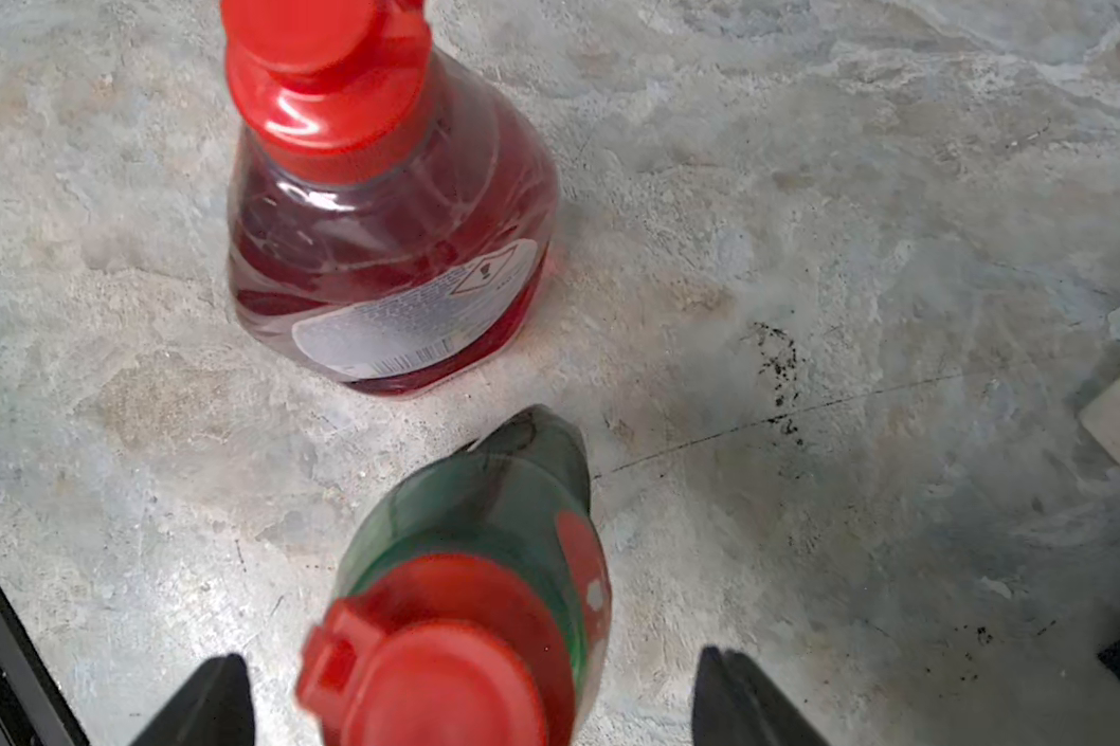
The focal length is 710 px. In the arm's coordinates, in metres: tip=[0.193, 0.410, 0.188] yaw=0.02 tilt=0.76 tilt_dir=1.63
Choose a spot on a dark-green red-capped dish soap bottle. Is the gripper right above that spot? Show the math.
Dark-green red-capped dish soap bottle: at (451, 669)
Where the gripper would land: (463, 697)
Error right in the image ≈ 0.000 m
Error up in the image ≈ 0.007 m
Image right, in the arm's axes = (cos(yaw), sin(yaw)) = (cos(0.02), sin(0.02)) = (1.000, 0.020)
Image up, in the arm's axes = (-sin(yaw), cos(yaw)) = (-0.020, 1.000)
Move = error right · image right + error up · image up = 0.000 · (1.000, 0.020) + 0.007 · (-0.020, 1.000) = (0.000, 0.007) m
Goal = tip + move = (0.193, 0.410) + (0.000, 0.007) = (0.193, 0.417) m
Distance to move = √(0.000² + 0.007²) = 0.007 m
Lined up (within 0.02 m)? 0.007 < 0.02, so yes
